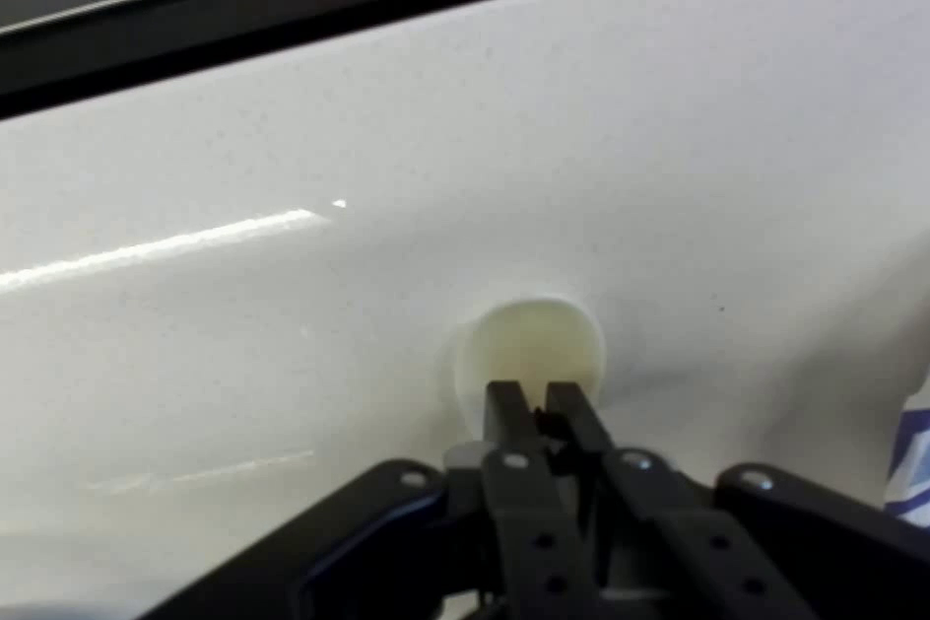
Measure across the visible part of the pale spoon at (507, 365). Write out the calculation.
Real size ≈ 3.7 cm
Edges: (454, 380), (603, 341)
Size in pixels = √((603 − 454)² + (380 − 341)²) = 154 px
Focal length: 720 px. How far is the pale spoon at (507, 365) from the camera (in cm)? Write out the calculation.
Depth = focal length × real size ÷ size in pixels = 720 × 3.7 ÷ 154 = 17.3 cm
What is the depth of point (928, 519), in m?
0.159
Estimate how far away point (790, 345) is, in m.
0.182
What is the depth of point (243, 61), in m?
0.159
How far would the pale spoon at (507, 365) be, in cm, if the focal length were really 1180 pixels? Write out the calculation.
Depth = focal length × real size ÷ size in pixels = 1180 × 3.7 ÷ 154 = 28.4 cm
